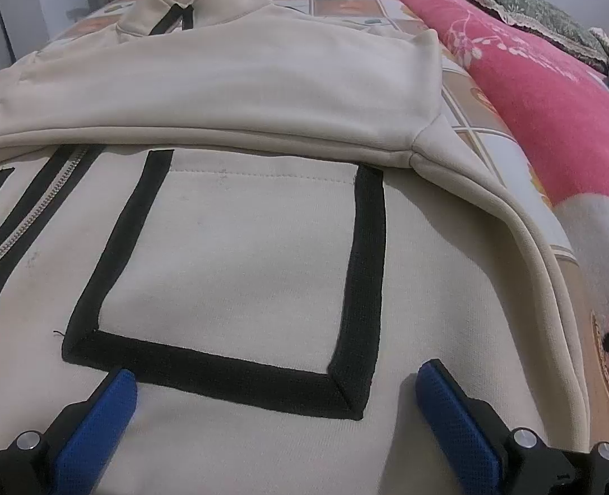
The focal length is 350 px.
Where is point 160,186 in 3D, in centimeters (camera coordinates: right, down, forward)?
(-7.1, -3.1, 16.0)

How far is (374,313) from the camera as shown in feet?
0.414

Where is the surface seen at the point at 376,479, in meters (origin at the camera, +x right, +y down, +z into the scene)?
(0.024, 0.072, 0.090)

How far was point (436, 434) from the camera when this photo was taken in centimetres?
9.1

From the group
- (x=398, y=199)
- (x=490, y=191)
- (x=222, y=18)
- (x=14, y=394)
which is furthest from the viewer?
(x=222, y=18)

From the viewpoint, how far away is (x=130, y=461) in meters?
0.086

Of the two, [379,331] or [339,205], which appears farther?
[339,205]

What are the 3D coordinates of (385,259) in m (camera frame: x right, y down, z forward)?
(0.034, 0.005, 0.141)

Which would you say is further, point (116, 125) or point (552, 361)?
point (116, 125)

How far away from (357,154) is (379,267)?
0.065 meters

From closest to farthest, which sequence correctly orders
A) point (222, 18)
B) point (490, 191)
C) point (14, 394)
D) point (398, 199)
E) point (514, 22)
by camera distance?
point (14, 394), point (490, 191), point (398, 199), point (222, 18), point (514, 22)

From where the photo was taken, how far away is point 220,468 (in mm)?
89

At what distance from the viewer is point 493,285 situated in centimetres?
13.0

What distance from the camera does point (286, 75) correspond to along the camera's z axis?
200mm

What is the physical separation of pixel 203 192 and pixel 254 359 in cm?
8.5

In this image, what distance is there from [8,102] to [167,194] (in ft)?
0.747

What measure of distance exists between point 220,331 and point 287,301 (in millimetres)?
27

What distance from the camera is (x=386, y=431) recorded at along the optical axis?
0.100 m

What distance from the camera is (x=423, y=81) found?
0.212 metres

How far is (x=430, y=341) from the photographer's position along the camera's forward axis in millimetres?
120

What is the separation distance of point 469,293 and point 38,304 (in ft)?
0.593

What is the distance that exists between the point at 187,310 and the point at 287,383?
0.147 ft

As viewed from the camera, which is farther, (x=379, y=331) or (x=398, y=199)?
(x=398, y=199)
